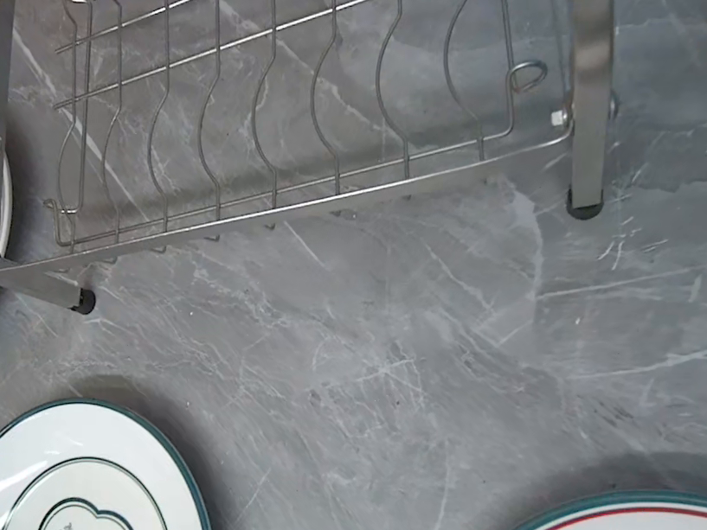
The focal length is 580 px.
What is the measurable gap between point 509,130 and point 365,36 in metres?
0.106

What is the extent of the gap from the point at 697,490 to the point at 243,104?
0.314 meters

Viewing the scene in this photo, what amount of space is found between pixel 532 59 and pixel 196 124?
0.676ft

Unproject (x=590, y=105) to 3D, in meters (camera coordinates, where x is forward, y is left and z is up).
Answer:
(0.213, -0.080, 0.049)

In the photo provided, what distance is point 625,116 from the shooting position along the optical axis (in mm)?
302

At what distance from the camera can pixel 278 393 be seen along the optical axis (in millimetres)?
322

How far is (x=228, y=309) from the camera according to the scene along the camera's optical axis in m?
0.347

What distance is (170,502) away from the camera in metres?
0.325

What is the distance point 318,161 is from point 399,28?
0.084m

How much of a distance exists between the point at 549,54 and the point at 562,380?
158 millimetres

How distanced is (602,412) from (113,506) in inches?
11.09

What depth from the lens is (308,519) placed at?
297 mm

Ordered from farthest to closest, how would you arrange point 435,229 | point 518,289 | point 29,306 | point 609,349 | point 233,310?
point 29,306
point 233,310
point 435,229
point 518,289
point 609,349

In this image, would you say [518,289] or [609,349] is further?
[518,289]

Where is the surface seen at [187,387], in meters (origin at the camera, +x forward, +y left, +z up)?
(0.342, 0.102, -0.071)

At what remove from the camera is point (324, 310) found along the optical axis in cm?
32.6

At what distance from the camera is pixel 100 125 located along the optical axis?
0.420m

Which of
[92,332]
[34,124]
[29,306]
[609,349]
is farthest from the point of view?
[34,124]

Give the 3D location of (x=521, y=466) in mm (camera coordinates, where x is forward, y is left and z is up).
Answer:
(272, -79, -91)

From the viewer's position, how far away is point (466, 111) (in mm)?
329

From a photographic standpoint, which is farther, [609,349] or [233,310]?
[233,310]

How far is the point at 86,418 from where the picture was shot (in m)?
0.347

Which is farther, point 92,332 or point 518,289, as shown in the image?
point 92,332
